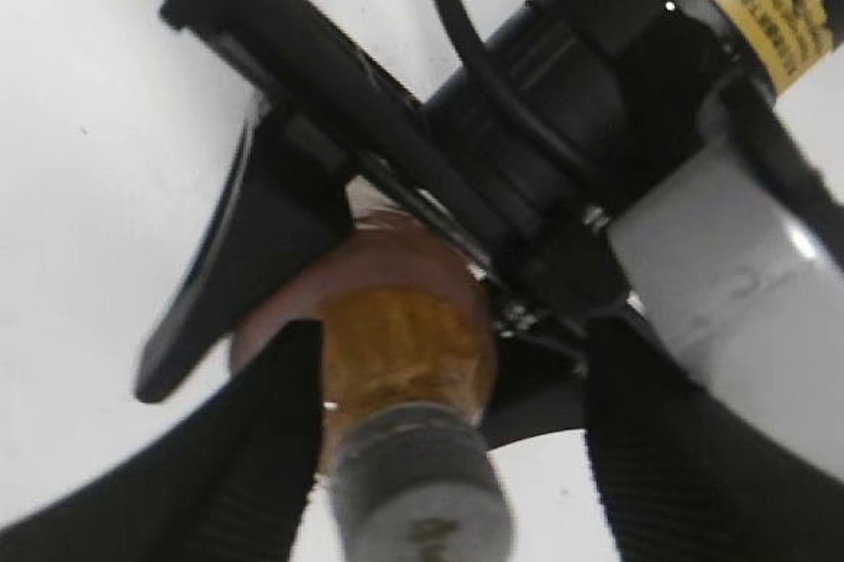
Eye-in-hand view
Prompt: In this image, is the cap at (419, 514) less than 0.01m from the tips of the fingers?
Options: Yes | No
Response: No

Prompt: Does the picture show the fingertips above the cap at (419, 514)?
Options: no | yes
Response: yes

